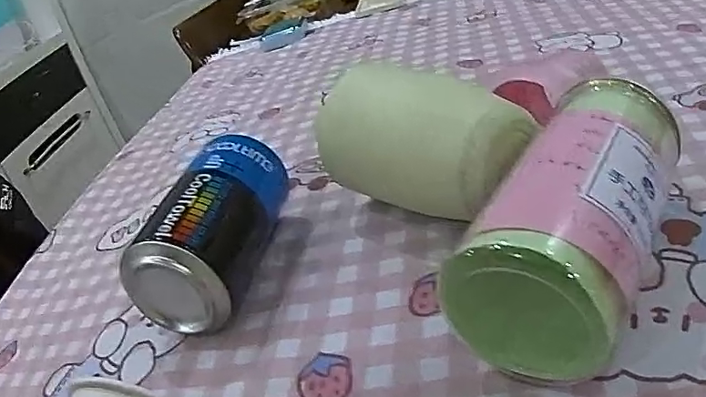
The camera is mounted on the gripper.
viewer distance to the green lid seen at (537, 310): 18.7cm.
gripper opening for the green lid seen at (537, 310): 6.5cm.
